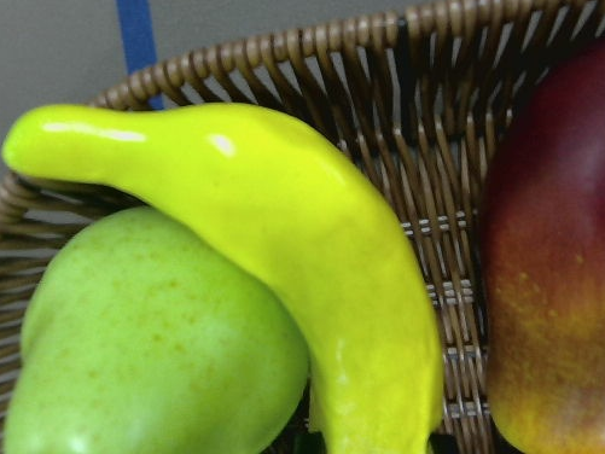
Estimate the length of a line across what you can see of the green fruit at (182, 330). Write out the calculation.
Actual span ≈ 6.2 cm
Edge pixels: (22, 330), (298, 330)
Span in pixels = 298 - 22 = 276 px
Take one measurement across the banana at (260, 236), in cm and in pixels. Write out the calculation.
Actual span ≈ 10.0 cm
Edge pixels: (120, 111), (441, 397)
Span in pixels = √((441 - 120)² + (397 - 111)²) = 430 px
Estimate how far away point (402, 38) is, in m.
0.133
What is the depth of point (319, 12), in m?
0.168
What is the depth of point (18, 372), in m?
0.183
